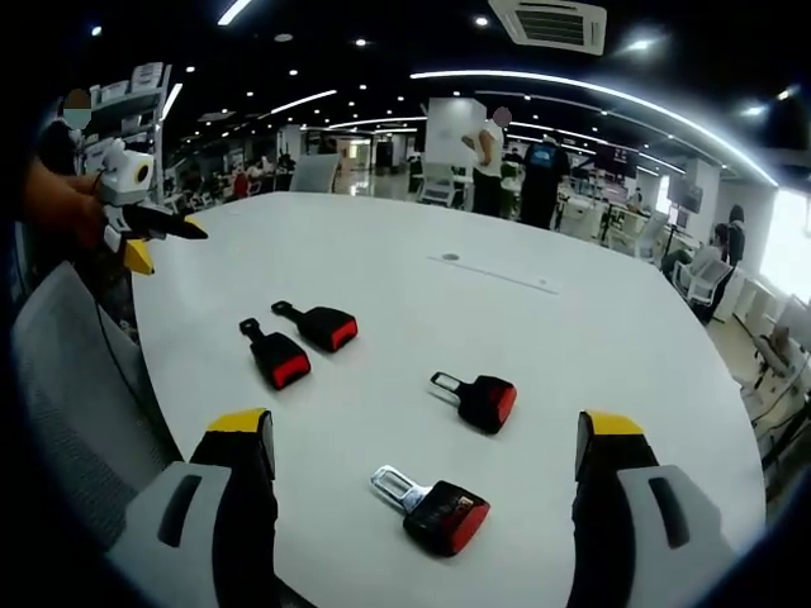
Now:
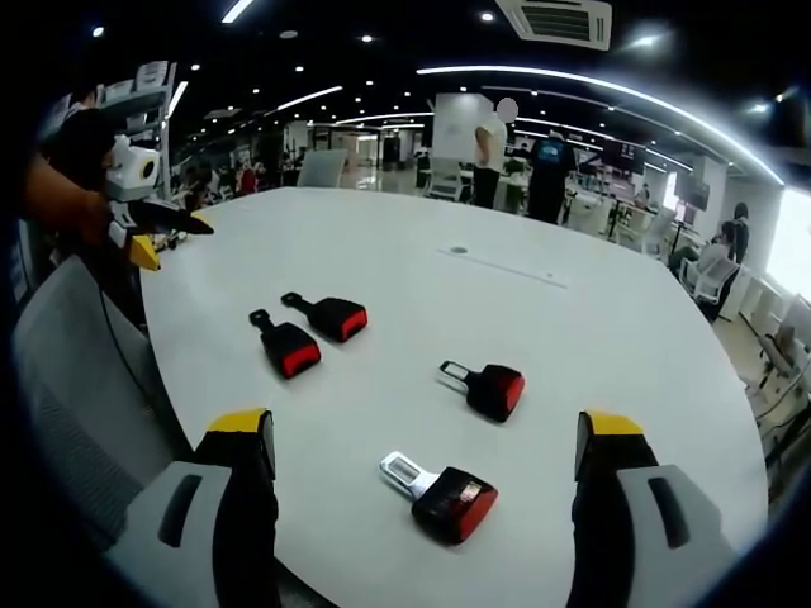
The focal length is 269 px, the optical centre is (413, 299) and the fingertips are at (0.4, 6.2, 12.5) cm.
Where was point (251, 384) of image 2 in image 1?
[242, 393]
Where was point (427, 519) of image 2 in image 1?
[419, 533]
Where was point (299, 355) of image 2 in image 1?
[289, 366]
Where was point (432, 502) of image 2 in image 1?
[423, 516]
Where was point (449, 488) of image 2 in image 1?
[440, 502]
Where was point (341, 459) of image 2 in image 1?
[332, 471]
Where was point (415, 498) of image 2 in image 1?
[406, 511]
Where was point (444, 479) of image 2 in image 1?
[435, 493]
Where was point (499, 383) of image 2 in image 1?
[491, 394]
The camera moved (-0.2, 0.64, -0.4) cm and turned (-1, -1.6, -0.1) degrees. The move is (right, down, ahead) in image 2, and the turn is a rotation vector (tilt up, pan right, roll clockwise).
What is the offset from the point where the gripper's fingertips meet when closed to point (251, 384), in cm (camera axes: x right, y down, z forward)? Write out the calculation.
Same point in image 1: (242, 393)
Lens distortion: too large to triangulate
Estimated depth ≈ 25.4 cm
Right of the camera ≈ -18.5 cm
Down from the camera ≈ 9.7 cm
From the fingertips = (right, down, depth) − fingertips = (-18.5, 9.7, 25.4) − (0.4, 6.2, 12.5) = (-18.9, 3.5, 12.9) cm
Between the fingers? no
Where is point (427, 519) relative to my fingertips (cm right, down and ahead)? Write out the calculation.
Same point in image 1: (419, 533)
Lens distortion: too large to triangulate
Estimated depth ≈ 13.7 cm
Right of the camera ≈ 0.9 cm
Down from the camera ≈ 15.1 cm
From the fingertips = (right, down, depth) − fingertips = (0.9, 15.1, 13.7) − (0.4, 6.2, 12.5) = (0.5, 8.9, 1.2) cm
Between the fingers? no
